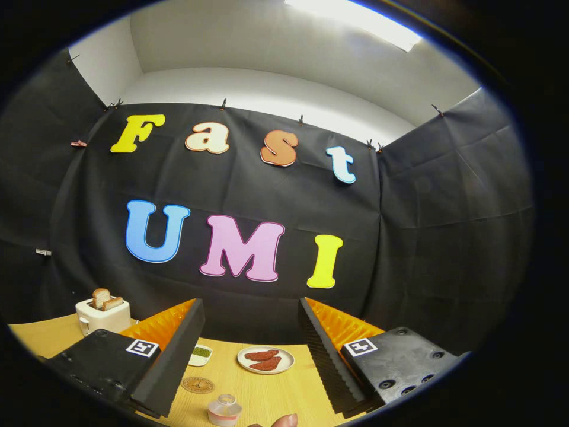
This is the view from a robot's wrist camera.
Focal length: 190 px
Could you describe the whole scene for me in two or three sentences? A wide-angle view looks past two black and orange gripper jaws toward a light wooden table holding a toaster with bread, a plate of reddish-brown food and a few other small items. Behind the table hangs a black cloth decorated with big colorful letters. Above it are a pale wall and ceiling with a bright light.
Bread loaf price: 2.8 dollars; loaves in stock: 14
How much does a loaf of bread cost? A loaf of bread costs 2.8 dollars.
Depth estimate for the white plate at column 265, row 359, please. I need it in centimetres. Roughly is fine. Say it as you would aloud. Forty-eight centimetres.
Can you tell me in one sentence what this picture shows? A gripper's two jaws reach over a wooden table with food and a toaster on it, in front of a black curtain with colorful letters spelling "Fast UMI".
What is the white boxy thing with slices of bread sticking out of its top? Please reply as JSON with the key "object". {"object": "toaster"}
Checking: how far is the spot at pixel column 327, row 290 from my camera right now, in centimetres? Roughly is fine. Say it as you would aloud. Eighty-two centimetres.
